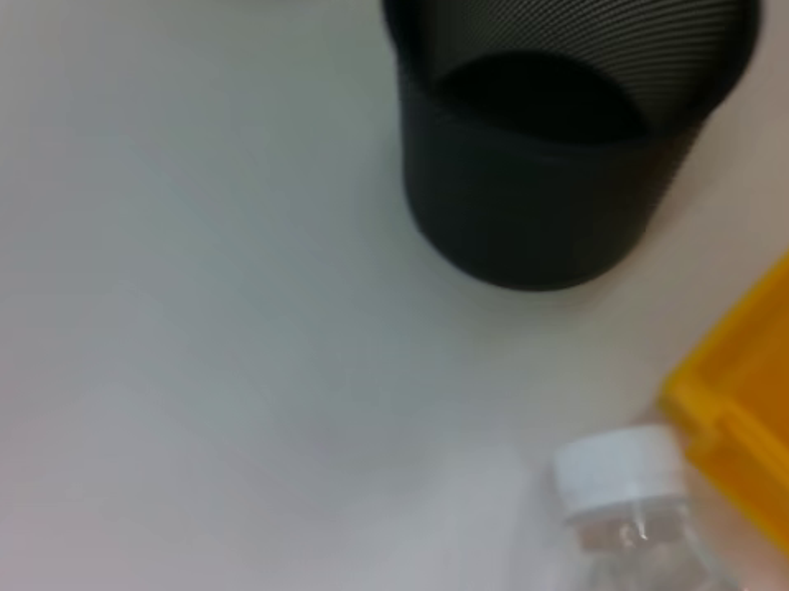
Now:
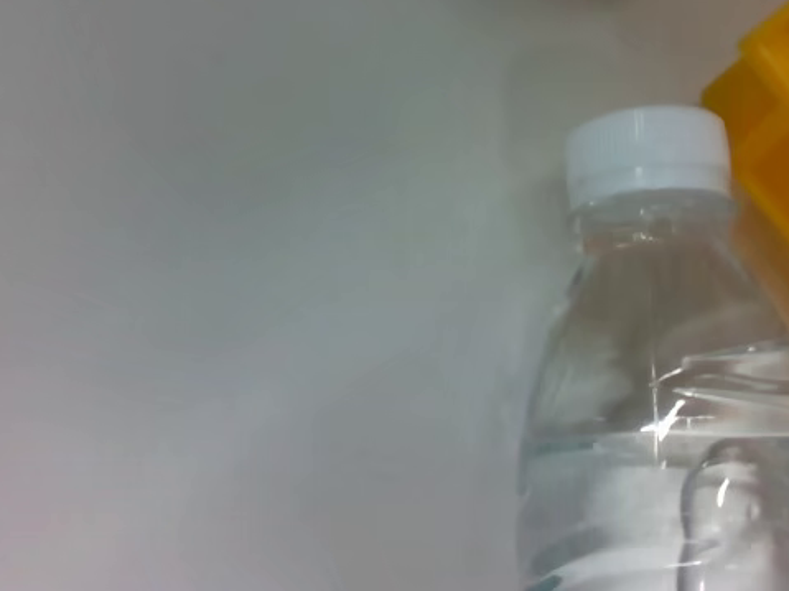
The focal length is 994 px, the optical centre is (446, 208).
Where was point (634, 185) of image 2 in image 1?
[612, 497]
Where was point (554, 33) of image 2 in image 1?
[541, 342]
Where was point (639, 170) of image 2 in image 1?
[615, 486]
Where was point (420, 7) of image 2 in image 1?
[430, 341]
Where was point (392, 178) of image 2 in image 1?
[427, 492]
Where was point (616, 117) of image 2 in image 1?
[586, 441]
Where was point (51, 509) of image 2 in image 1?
out of view
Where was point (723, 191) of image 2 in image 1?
[681, 491]
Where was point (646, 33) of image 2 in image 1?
[617, 327]
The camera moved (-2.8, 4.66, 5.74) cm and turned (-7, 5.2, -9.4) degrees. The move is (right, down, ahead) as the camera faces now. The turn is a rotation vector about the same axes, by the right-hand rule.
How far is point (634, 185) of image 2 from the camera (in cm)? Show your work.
In image 1: (612, 497)
Lens distortion: small
Without the rotation = (612, 497) rotated by (7, -5.2, 9.4) degrees = (480, 383)
Parallax in y = 383 - 185 = 198 px
Pixels from centre = 383 - 208 = 175 px
Depth = (focal length * move down - pixels from centre * move ahead) / parallax = (994 * 4.66 - 175 * 5.74) / 198 = (4632.04 - 1004.5) / 198 = 3627.54 / 198 = 18.3 cm
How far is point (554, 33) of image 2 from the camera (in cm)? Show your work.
In image 1: (541, 342)
Lens distortion: small
Without the rotation = (541, 342) rotated by (7, -5.2, 9.4) degrees = (437, 226)
Parallax in y = 226 - 33 = 193 px
Pixels from centre = 226 - 208 = 18 px
Depth = (focal length * move down - pixels from centre * move ahead) / parallax = (994 * 4.66 - 18 * 5.74) / 193 = (4632.04 - 103.32) / 193 = 4528.72 / 193 = 23.5 cm
